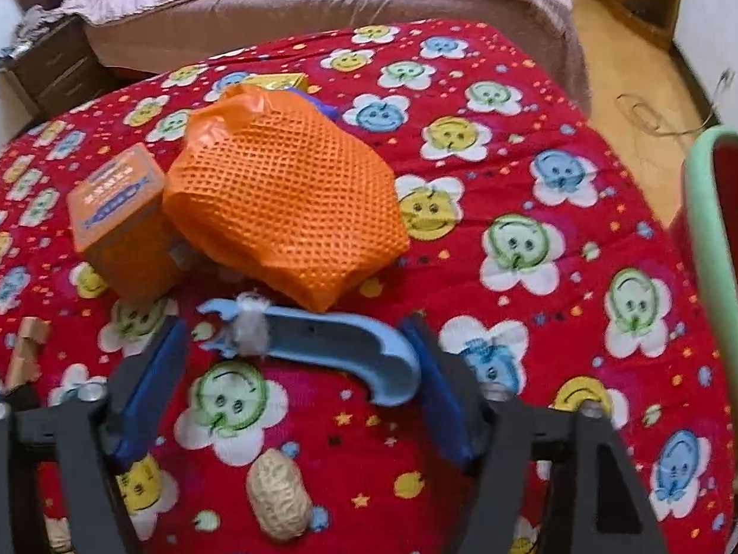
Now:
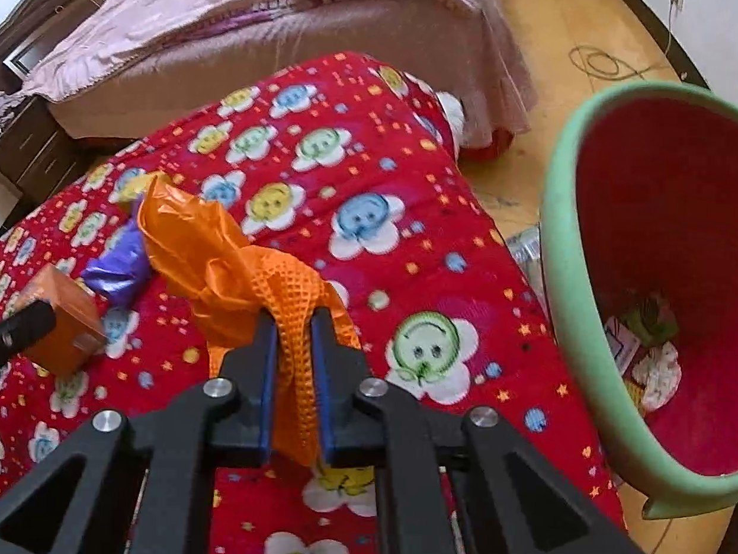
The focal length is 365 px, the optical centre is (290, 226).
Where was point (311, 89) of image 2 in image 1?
[462, 43]
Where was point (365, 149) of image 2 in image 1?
[540, 110]
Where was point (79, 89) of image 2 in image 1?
[124, 15]
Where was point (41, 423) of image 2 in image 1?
[78, 367]
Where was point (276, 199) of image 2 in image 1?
[459, 132]
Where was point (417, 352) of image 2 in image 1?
[629, 305]
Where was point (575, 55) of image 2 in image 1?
[621, 102]
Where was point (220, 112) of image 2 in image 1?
[354, 39]
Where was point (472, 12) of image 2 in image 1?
[557, 31]
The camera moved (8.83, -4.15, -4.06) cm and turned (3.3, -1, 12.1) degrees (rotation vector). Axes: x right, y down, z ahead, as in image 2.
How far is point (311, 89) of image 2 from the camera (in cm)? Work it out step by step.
In image 1: (462, 43)
Lens distortion: too large to triangulate
Depth ≈ 28.1 cm
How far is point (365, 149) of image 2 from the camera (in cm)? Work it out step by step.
In image 1: (540, 110)
Lens distortion: too large to triangulate
Depth ≈ 21.1 cm
